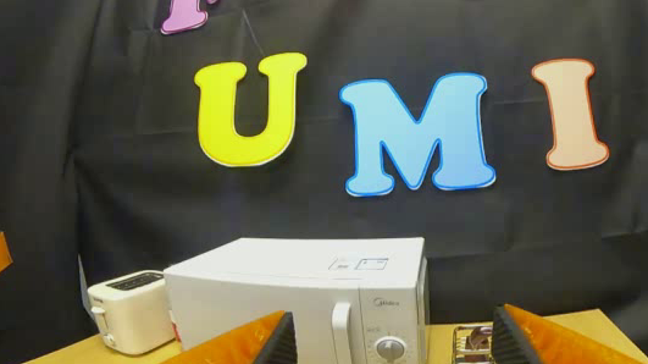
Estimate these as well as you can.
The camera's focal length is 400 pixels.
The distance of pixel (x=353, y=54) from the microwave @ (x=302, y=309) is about 681 mm.
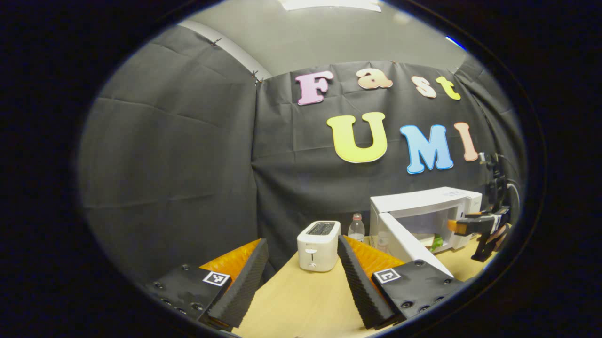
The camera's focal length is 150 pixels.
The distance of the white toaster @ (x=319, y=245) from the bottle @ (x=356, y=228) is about 174 mm.
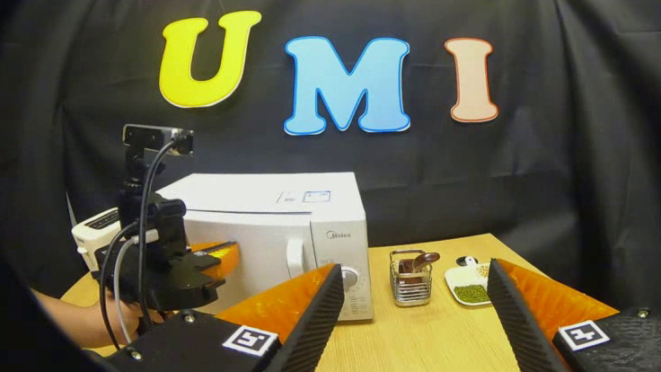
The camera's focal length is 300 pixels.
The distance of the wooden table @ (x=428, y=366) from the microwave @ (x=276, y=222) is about 324 mm.
